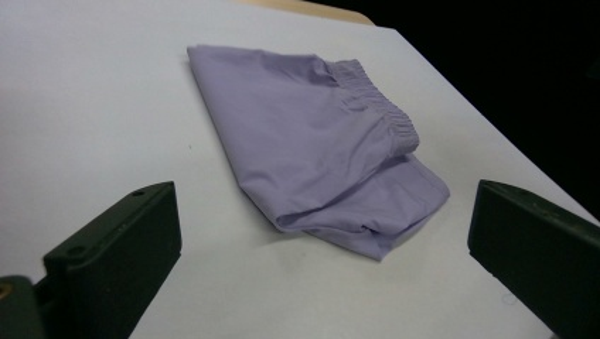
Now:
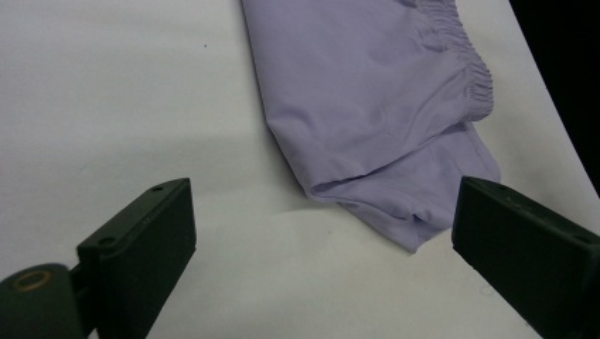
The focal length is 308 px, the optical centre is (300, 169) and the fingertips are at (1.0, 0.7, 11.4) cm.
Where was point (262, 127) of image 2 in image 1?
[237, 190]
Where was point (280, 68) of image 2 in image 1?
[243, 148]
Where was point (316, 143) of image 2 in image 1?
[277, 191]
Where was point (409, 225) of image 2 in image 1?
[368, 237]
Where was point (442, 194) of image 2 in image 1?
[390, 209]
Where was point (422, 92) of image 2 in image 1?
[353, 140]
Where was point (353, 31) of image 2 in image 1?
[293, 113]
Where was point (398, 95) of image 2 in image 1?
[333, 146]
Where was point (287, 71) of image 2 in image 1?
[248, 149]
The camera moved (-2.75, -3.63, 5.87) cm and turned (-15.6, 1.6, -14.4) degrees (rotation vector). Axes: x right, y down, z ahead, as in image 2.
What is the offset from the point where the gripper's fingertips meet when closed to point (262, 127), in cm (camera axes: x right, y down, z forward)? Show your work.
Same point in image 1: (237, 190)
Lens distortion: small
With the camera's turn undone = (237, 190) rotated by (15.6, -1.6, 14.4) degrees = (234, 88)
Shift in y = 88 - 127 = -39 px
Pixels from centre = 88 - 169 = -81 px
Depth = (focal length * move down - pixels from centre * move ahead) / shift = (308 * (-3.63) - (-81) * 5.87) / (-39) = (-1118.04 - (-475.47)) / (-39) = -642.57 / (-39) = 16.5 cm
Right of the camera = (x - centre x) * depth / focal length = (262 - 300) * 16.5 / 308 = -2.0 cm
Down from the camera = (y - centre y) * depth / focal length = (127 - 169) * 16.5 / 308 = -2.2 cm
Offset = (right, down, depth) - fingertips = (-2.0, -2.2, 16.5) - (1.0, 0.7, 11.4) = (-3.0, -2.9, 5.1) cm
Between the fingers? no
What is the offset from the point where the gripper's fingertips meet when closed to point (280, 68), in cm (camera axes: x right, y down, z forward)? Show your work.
Same point in image 1: (243, 148)
Lens distortion: small
With the camera's turn undone = (243, 148) rotated by (15.6, -1.6, 14.4) degrees = (249, 44)
Shift in x = 249 - 280 = -31 px
Pixels from centre = 249 - 300 = -51 px
Depth = (focal length * move right - pixels from centre * move ahead) / shift = (308 * (-2.75) - (-51) * 5.87) / (-31) = (-847 - (-299.37)) / (-31) = -547.63 / (-31) = 17.7 cm
Right of the camera = (x - centre x) * depth / focal length = (280 - 300) * 17.7 / 308 = -1.1 cm
Down from the camera = (y - centre y) * depth / focal length = (68 - 169) * 17.7 / 308 = -5.8 cm
Offset = (right, down, depth) - fingertips = (-1.1, -5.8, 17.7) - (1.0, 0.7, 11.4) = (-2.1, -6.5, 6.3) cm
Between the fingers? no
